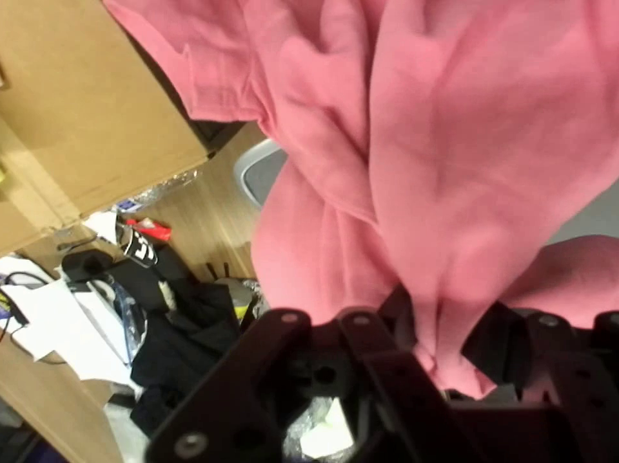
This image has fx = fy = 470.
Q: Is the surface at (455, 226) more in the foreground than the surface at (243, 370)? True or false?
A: False
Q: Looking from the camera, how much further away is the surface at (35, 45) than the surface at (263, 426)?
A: 26.1 centimetres
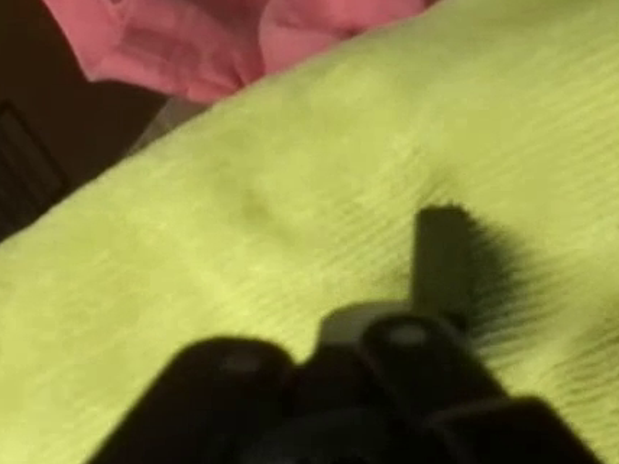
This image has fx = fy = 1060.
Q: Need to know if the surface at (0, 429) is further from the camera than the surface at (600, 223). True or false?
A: True
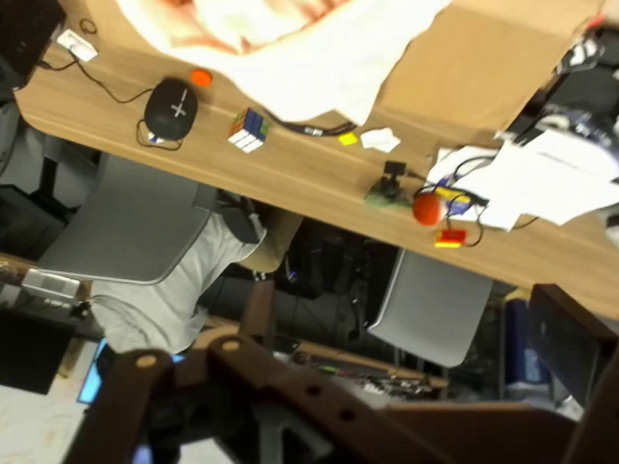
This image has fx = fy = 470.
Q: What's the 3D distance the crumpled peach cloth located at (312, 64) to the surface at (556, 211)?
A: 84.5 centimetres
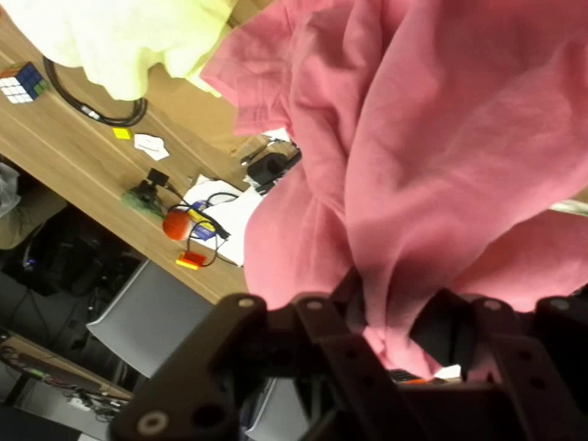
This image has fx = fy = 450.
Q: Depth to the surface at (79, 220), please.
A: 247.5 centimetres
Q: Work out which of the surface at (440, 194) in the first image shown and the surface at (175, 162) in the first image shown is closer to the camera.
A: The surface at (440, 194) in the first image shown
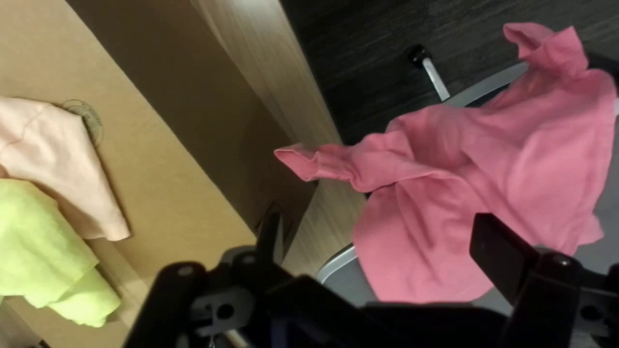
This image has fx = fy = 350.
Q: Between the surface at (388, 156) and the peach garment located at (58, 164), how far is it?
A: 31.3 centimetres
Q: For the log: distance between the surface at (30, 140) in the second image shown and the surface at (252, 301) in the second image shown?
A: 23.7 centimetres
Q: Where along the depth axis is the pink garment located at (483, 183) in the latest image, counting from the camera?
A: 21.2 centimetres
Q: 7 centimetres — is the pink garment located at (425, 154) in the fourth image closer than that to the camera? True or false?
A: False
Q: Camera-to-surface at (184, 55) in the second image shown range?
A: 25.2 centimetres
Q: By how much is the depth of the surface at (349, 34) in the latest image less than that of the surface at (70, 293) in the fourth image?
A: 125.5 centimetres
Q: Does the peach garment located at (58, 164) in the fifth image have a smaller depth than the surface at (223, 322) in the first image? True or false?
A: True
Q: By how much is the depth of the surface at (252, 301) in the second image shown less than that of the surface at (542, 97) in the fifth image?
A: 8.0 centimetres
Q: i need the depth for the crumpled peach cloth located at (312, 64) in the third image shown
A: 40.5 centimetres
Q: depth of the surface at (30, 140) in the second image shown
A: 37.7 centimetres
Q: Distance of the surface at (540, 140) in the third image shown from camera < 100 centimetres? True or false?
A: True
